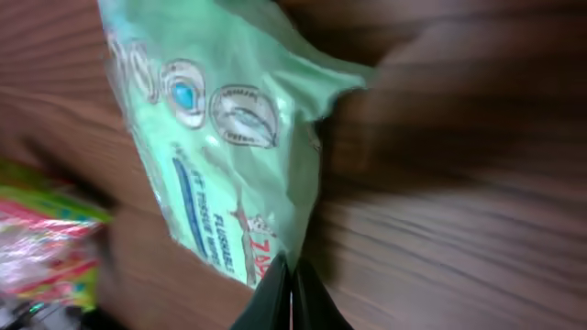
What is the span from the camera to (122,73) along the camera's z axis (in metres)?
0.09

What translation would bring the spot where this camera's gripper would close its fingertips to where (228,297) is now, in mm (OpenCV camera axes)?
(-41, 53, 101)

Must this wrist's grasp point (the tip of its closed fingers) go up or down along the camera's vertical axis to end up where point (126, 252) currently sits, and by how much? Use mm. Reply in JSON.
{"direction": "down", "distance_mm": 42}

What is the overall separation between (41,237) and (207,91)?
7.96 inches

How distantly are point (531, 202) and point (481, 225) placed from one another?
14 millimetres

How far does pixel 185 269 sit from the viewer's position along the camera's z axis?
20.8 centimetres

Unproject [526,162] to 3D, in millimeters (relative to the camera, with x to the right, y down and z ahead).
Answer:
(56, 0, 70)

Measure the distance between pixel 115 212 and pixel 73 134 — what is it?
0.211 feet

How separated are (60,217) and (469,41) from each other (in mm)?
243

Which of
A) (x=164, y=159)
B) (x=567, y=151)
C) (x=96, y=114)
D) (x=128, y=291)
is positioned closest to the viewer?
(x=567, y=151)

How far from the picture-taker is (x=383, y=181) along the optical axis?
0.302 feet

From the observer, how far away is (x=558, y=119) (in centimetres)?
6.3

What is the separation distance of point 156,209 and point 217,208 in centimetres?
11.0

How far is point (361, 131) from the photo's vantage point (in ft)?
0.29

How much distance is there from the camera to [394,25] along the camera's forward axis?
69 millimetres

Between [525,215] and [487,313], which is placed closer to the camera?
[525,215]

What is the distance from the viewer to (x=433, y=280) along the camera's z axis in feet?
0.33

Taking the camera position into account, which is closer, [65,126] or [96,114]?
[96,114]

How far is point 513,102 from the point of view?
65 millimetres

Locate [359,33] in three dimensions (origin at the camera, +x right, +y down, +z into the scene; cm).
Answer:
(1.7, -3.3, 7.4)

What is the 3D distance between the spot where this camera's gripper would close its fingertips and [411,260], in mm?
42

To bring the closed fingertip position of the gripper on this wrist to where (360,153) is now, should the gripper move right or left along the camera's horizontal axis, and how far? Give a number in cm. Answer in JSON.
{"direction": "right", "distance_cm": 2.2}

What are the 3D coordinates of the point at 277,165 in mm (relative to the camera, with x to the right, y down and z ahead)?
(-3, 0, 74)

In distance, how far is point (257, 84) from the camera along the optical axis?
0.07 m

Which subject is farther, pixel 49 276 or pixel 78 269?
pixel 78 269

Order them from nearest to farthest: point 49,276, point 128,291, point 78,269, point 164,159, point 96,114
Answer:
point 164,159
point 96,114
point 49,276
point 78,269
point 128,291

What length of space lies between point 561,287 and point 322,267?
3.07 inches
